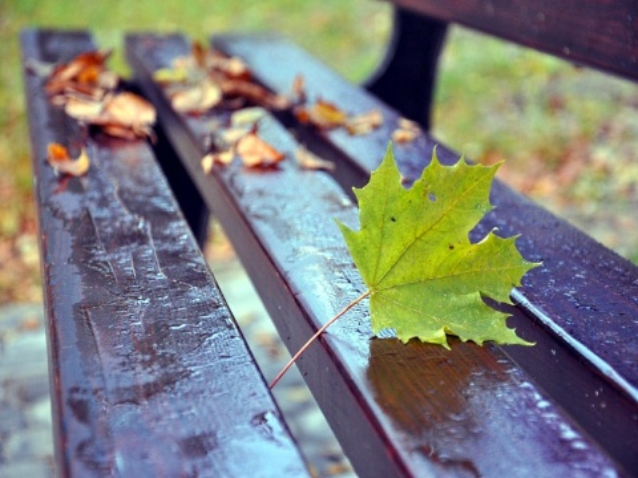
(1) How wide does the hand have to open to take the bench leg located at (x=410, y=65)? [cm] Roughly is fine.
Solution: 6 centimetres
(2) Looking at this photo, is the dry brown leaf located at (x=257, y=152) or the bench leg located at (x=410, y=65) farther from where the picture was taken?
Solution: the bench leg
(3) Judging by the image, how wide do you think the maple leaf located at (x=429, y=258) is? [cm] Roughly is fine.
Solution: 12 centimetres
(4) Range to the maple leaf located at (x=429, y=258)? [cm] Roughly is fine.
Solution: 77 centimetres
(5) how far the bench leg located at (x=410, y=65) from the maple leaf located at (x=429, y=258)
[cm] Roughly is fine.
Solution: 77 centimetres
